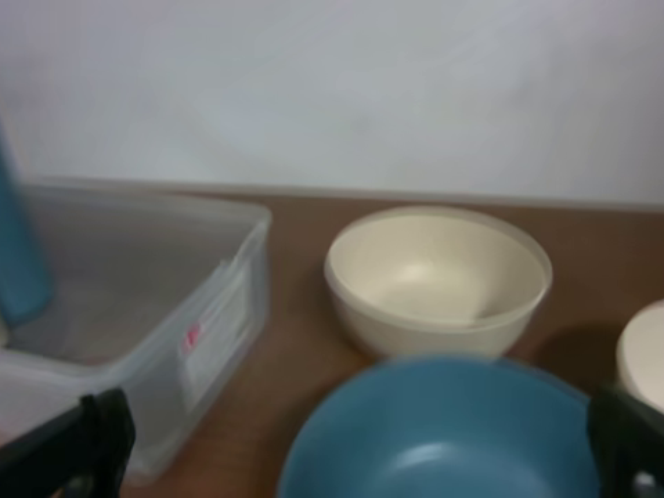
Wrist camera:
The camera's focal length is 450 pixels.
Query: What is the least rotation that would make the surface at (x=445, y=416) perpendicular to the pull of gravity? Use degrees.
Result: 66
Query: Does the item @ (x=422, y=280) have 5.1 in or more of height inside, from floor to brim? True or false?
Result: False.
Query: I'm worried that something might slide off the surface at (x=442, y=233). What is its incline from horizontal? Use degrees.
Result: 81
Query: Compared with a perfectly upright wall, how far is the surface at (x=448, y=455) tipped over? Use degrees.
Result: 60
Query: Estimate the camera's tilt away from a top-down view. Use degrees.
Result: 60
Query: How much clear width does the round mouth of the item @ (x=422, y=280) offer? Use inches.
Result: 6.3
